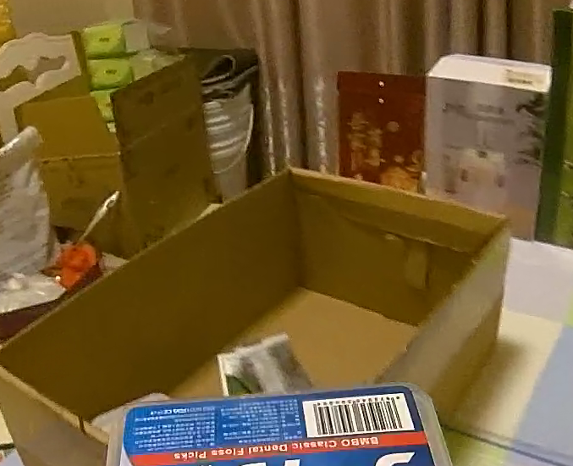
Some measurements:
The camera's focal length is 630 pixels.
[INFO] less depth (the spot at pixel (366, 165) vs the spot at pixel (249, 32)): The spot at pixel (366, 165)
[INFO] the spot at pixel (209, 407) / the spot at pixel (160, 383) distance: 14.9 in
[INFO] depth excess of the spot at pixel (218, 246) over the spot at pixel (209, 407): 15.3 in
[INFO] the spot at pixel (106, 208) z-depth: 50.4 in
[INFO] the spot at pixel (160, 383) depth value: 19.7 in
